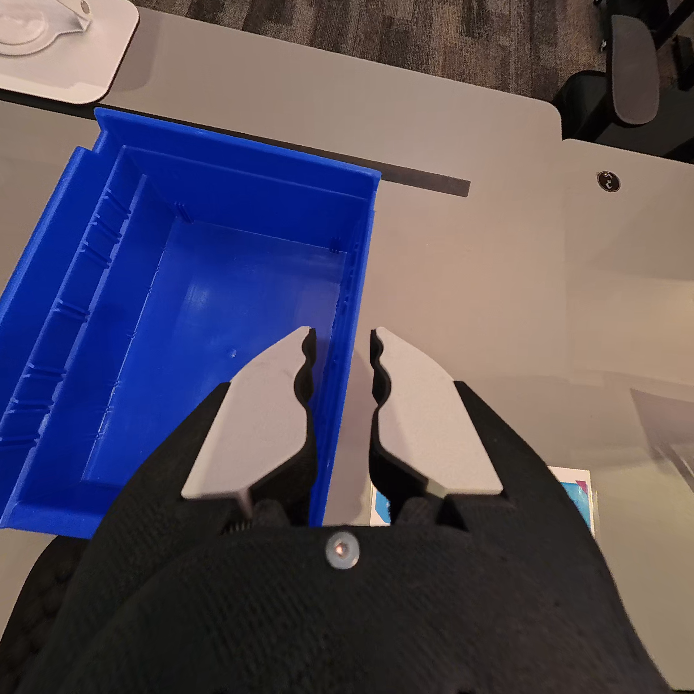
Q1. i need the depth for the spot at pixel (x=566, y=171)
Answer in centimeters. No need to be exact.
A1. 41 cm.

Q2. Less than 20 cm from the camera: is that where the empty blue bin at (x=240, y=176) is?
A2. No.

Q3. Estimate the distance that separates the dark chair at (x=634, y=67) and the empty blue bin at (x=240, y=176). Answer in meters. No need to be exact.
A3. 0.80 m.

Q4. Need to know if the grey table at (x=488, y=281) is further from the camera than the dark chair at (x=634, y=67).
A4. No.

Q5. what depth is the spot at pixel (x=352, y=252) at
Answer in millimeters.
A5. 265 mm.

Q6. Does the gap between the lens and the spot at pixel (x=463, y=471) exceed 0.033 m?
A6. Yes.

